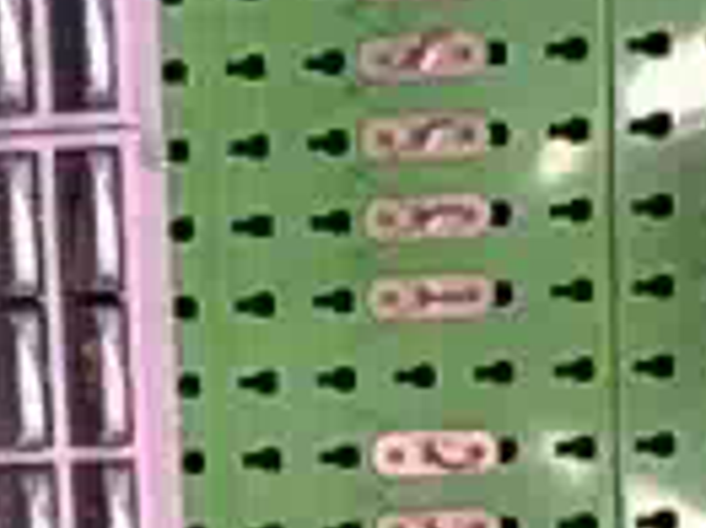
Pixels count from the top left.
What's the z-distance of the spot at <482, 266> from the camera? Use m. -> 0.755
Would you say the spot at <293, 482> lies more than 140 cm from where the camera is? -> No
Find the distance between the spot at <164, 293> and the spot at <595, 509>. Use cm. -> 30.7
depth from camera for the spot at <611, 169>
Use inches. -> 29.9
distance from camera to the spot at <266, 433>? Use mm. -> 746
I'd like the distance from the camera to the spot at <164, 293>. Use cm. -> 70.0
